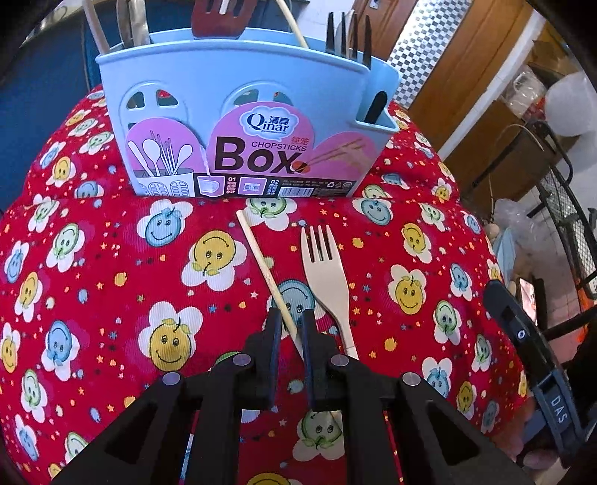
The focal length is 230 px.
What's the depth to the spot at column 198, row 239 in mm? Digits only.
134
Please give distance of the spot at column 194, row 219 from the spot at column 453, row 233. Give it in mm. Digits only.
240
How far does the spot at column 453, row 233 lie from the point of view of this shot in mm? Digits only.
199
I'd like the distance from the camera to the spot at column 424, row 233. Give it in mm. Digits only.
185
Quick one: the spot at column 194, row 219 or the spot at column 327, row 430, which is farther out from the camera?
spot at column 194, row 219
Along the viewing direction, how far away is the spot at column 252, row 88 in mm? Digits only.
87
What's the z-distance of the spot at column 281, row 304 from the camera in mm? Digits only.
127
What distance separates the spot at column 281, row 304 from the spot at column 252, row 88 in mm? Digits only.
115
